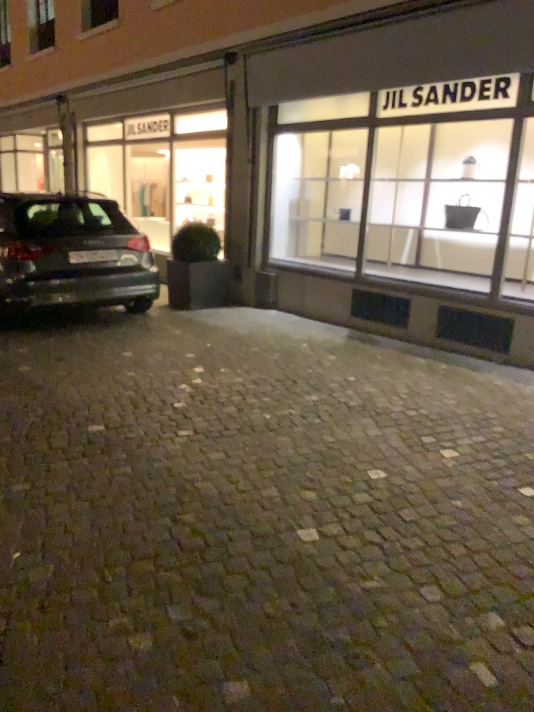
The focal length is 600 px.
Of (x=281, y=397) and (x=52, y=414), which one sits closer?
(x=52, y=414)

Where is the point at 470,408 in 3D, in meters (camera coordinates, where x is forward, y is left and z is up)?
(4.03, -1.38, -0.41)

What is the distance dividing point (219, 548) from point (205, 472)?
69 centimetres

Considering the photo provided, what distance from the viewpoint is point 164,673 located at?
1.81 metres

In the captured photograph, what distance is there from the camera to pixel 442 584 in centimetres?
224

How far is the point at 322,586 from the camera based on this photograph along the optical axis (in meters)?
2.22

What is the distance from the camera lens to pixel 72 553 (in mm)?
2406

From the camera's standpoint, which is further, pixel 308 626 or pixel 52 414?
pixel 52 414

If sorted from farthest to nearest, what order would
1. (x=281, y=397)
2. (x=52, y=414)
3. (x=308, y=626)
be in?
(x=281, y=397) > (x=52, y=414) > (x=308, y=626)

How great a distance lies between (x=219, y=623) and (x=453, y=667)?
2.48ft

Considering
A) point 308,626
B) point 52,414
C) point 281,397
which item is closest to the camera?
point 308,626

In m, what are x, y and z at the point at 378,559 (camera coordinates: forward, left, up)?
(2.39, -0.45, -0.84)

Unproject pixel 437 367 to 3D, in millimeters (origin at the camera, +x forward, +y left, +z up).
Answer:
(4914, -1404, -156)

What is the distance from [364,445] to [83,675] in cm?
205

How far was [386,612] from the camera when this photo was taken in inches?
82.1

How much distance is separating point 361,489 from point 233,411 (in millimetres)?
1258

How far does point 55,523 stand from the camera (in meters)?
2.63

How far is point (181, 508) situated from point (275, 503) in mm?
440

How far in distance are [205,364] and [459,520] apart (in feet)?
8.99

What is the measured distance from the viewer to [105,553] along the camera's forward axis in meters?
2.41

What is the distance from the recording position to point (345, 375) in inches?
184

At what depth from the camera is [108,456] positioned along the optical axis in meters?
3.28
